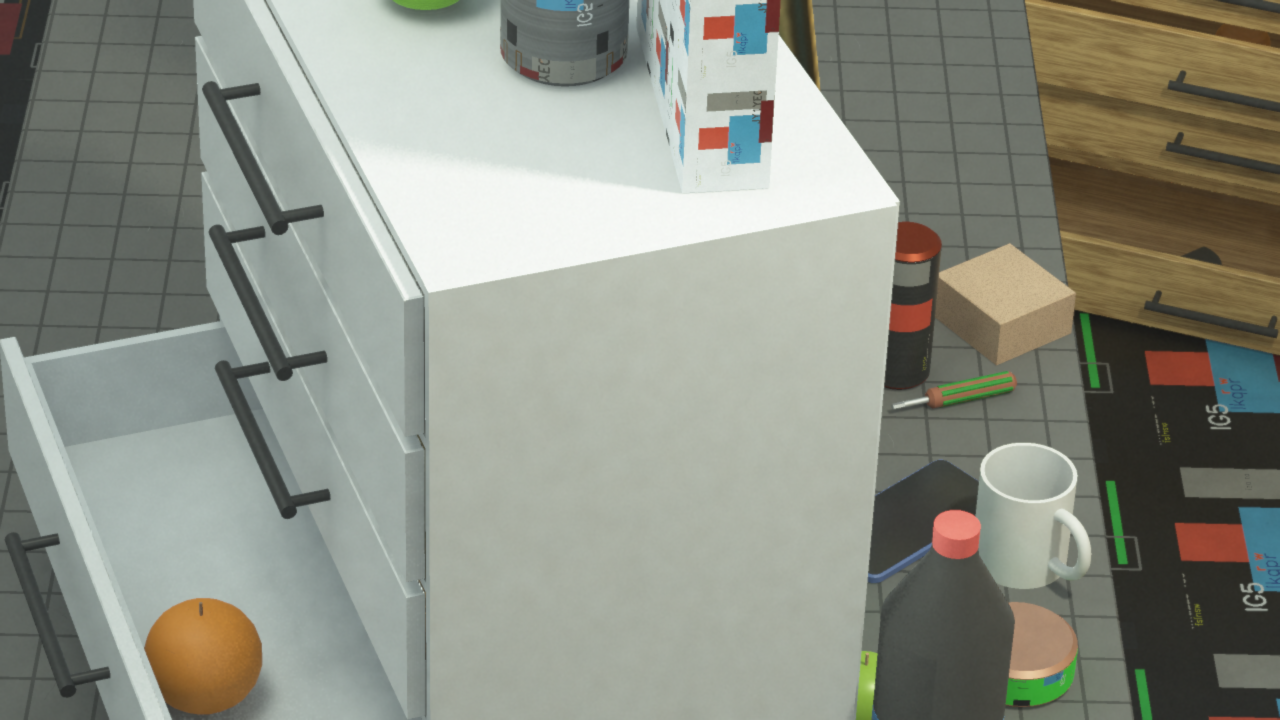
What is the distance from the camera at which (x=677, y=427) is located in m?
2.361

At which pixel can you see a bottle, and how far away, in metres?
(945,634), 2.502 metres

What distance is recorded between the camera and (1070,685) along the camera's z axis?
9.296 ft

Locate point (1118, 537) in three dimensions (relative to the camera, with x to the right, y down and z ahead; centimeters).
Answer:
(54.4, 20.2, 439.7)

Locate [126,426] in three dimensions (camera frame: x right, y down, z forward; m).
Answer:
(-0.377, 0.049, 2.840)

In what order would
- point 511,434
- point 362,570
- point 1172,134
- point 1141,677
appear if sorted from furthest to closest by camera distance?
point 1172,134
point 1141,677
point 362,570
point 511,434

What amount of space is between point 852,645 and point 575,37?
0.447 m

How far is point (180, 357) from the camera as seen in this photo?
111.04 inches

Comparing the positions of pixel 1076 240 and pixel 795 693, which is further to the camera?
pixel 1076 240

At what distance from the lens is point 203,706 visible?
8.442 feet

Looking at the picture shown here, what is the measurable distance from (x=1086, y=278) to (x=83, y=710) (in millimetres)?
2163

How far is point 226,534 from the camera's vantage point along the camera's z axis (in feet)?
9.044

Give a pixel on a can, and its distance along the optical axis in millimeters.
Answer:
(912, 306), 3067 millimeters

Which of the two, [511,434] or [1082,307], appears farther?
[1082,307]

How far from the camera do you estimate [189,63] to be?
3479 millimetres

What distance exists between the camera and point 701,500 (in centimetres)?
240.3

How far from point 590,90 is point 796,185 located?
0.525ft

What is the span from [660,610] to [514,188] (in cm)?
30.3

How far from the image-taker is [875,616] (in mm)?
2896
